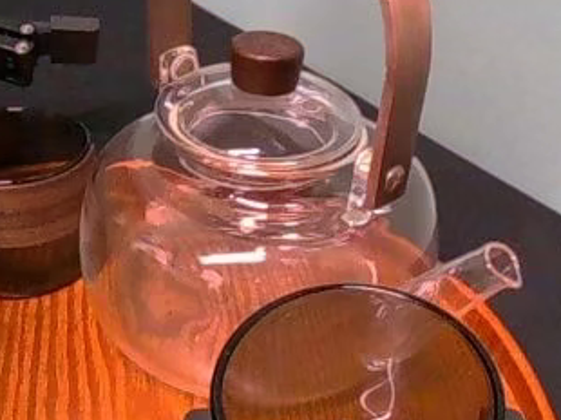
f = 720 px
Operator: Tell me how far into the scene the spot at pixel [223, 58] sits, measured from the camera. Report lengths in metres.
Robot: 0.588m.
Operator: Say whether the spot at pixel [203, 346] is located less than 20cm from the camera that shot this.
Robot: No.
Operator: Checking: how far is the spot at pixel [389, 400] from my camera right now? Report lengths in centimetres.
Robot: 20.1cm.
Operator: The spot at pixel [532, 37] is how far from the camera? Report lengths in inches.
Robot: 16.1in.
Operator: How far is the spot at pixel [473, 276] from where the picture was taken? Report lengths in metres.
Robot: 0.222m.
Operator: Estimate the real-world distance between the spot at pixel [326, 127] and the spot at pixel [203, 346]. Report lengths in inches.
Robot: 3.6in.
